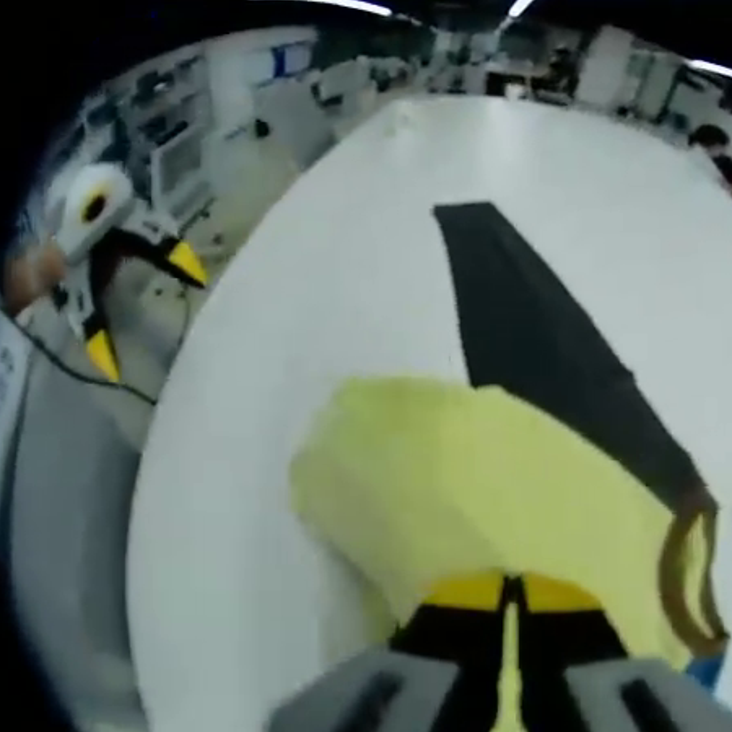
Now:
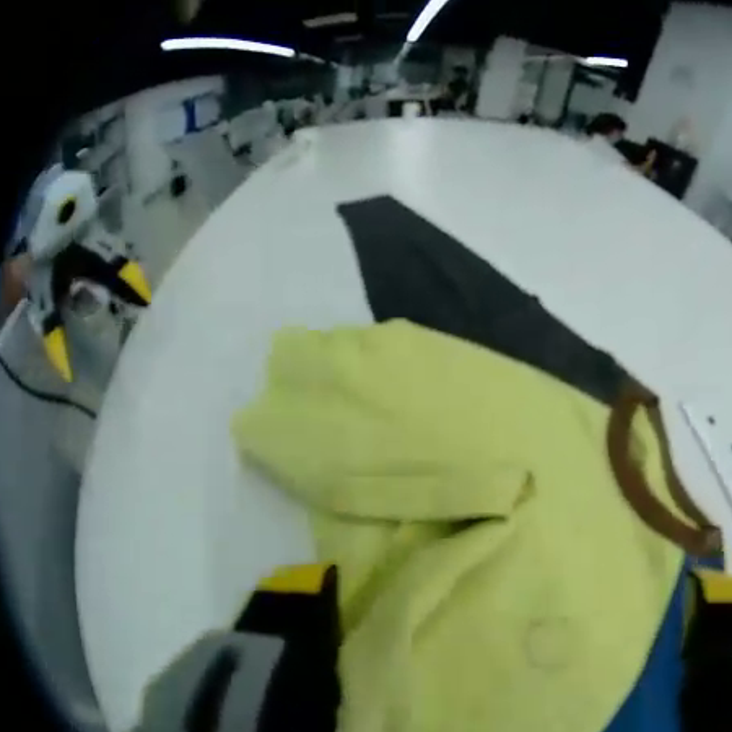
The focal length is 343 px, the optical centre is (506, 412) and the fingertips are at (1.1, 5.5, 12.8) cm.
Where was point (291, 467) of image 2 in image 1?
[345, 544]
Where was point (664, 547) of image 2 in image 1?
[679, 649]
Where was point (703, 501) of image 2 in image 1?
[724, 608]
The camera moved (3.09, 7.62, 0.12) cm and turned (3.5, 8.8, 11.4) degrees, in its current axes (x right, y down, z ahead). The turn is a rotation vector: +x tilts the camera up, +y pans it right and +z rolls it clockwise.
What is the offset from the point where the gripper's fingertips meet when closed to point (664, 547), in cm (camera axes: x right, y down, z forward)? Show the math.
In image 1: (679, 649)
Lens distortion: too large to triangulate
Depth ≈ 19.9 cm
Right of the camera ≈ 10.6 cm
Down from the camera ≈ 9.0 cm
Offset = (right, down, depth) − fingertips = (10.6, 9.0, 19.9) − (1.1, 5.5, 12.8) = (9.5, 3.5, 7.1) cm
Would the fingertips close on that exact spot? no
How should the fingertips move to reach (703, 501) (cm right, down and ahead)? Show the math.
In image 1: (724, 608)
Lens distortion: too large to triangulate
Depth ≈ 23.0 cm
Right of the camera ≈ 15.4 cm
Down from the camera ≈ 7.0 cm
Offset = (right, down, depth) − fingertips = (15.4, 7.0, 23.0) − (1.1, 5.5, 12.8) = (14.3, 1.5, 10.2) cm
Would the fingertips close on that exact spot? no
